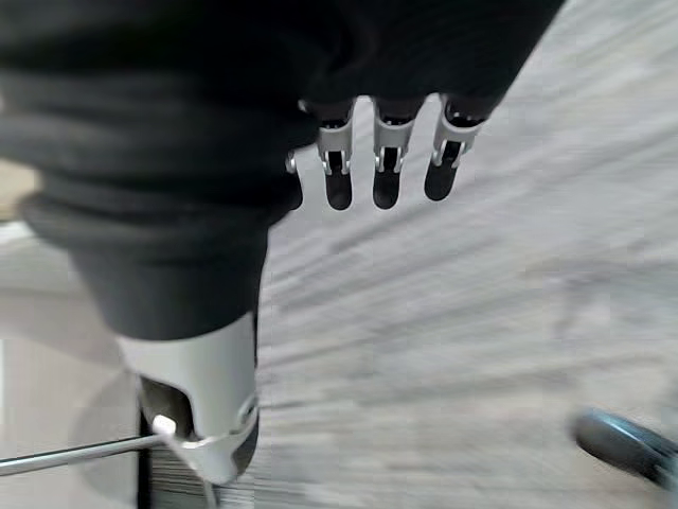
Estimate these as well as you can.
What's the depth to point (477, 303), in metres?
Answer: 0.570 metres
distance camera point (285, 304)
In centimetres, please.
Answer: 85.3 centimetres
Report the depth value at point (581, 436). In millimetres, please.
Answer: 463 millimetres
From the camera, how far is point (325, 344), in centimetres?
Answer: 75.4 centimetres
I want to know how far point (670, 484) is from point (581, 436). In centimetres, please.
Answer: 10.0 centimetres
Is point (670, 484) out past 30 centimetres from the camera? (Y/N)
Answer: Y
